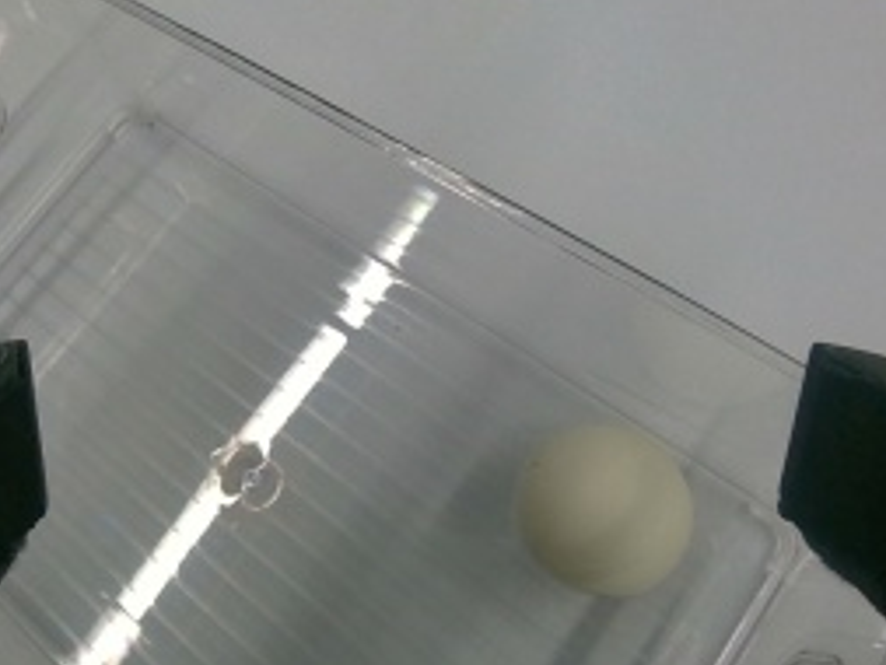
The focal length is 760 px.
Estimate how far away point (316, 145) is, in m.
0.258
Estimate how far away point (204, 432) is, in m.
0.232
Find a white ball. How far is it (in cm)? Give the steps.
Position in the image: (604, 488)
Opposite edges: (516, 509), (691, 509)
Size in the image = 691 − 516 = 175 px
Actual size ≈ 3.9 cm
Depth = focal length × actual size ÷ size in the image = 760 × 3.9 ÷ 175 = 16.9 cm
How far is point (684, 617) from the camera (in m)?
0.191
